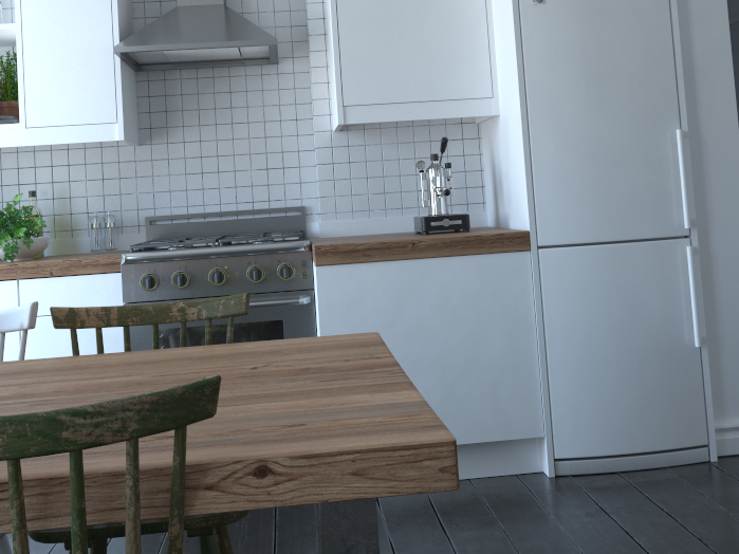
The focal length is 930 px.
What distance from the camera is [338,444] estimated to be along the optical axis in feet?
4.04

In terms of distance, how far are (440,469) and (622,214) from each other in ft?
7.78

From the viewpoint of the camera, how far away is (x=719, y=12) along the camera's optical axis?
3.46 metres

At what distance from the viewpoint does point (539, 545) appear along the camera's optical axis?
283cm

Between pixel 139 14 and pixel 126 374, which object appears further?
pixel 139 14

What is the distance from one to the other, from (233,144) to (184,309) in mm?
1944

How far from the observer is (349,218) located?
402cm

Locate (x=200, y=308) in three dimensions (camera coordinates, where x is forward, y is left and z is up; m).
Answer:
(2.27, 0.41, -0.07)

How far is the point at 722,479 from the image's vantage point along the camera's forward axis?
3309 millimetres

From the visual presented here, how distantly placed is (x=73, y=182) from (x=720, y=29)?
2753 millimetres

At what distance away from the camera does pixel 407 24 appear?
3.61 metres

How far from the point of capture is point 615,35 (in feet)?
11.0

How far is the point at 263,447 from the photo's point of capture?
4.08 feet

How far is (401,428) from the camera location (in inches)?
51.1

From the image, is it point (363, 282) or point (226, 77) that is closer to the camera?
point (363, 282)

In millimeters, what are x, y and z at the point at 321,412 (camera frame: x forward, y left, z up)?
(1439, 71, -200)

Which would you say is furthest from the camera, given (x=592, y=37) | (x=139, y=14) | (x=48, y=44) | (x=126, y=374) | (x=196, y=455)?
(x=139, y=14)

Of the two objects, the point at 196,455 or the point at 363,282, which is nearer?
the point at 196,455

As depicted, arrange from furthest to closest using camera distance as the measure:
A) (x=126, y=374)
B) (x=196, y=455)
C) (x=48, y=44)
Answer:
(x=48, y=44) > (x=126, y=374) > (x=196, y=455)

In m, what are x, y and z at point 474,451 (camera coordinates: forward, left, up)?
(3.50, -0.38, -0.62)

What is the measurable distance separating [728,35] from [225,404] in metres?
2.75

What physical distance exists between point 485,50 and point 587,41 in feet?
1.50

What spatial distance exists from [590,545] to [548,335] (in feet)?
2.70
